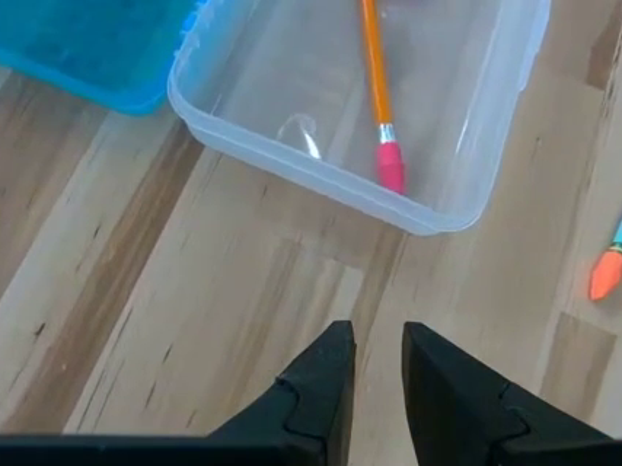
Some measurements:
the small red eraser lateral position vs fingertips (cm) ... 1.1 right
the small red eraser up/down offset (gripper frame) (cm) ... 3.1 up
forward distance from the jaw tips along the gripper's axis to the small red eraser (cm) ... 12.3
